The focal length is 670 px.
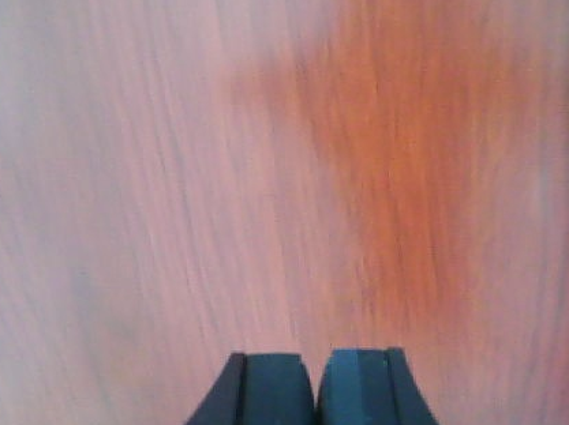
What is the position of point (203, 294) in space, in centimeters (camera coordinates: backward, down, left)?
(-25.5, 3.1, 3.0)

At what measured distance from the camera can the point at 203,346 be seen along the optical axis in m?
0.26

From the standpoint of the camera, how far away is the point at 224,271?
0.25 metres

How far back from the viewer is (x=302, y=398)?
0.306 ft

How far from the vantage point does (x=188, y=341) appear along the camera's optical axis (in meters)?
0.26

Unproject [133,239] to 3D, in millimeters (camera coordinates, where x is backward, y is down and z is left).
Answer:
(-251, 10, 56)

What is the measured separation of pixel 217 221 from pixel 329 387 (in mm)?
155

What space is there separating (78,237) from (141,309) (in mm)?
36

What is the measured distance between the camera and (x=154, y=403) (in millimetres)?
274

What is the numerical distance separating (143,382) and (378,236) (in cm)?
11.2

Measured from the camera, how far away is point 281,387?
0.310 feet

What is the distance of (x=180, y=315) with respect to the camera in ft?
0.85

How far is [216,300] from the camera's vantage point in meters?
0.26

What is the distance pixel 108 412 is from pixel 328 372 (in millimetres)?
207

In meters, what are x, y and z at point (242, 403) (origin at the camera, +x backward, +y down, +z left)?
(-0.092, 0.026, 0.006)

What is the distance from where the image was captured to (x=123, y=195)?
0.806 ft
